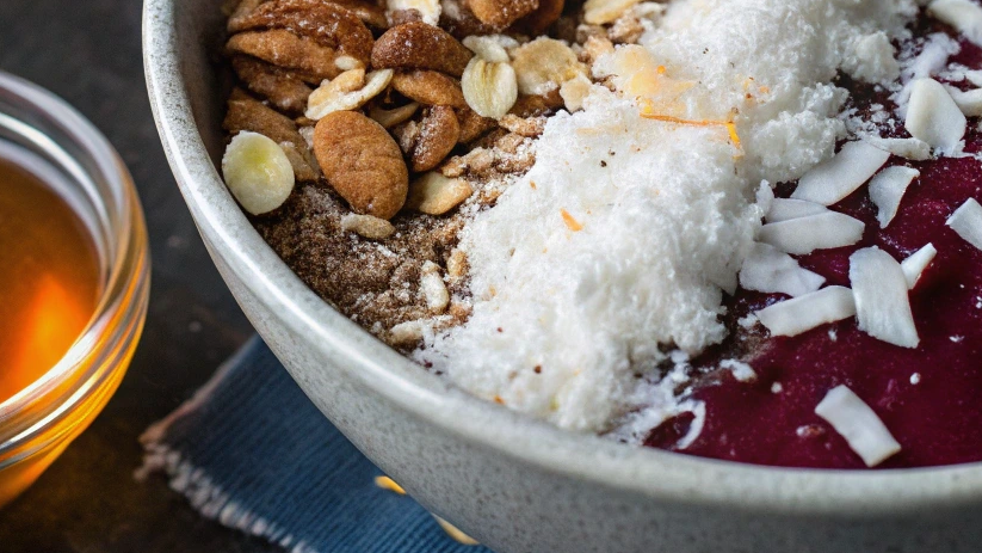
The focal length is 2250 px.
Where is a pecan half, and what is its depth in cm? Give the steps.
Location: (314, 23)
Edges: (254, 11), (372, 38)
Size in the image = √((372 - 254)² + (38 - 11)²) = 121 px
True size ≈ 2.3 cm
Depth = focal length × true size / size in the image = 2250 × 2.3 / 121 = 42.8 cm
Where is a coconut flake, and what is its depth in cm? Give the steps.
Location: (807, 312)
Edges: (761, 324), (854, 300)
Size in the image = √((854 - 761)² + (324 - 300)²) = 96 px
True size ≈ 1.6 cm
Depth = focal length × true size / size in the image = 2250 × 1.6 / 96 = 37.5 cm
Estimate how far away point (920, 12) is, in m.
0.429
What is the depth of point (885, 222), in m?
0.396
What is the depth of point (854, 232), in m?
0.392
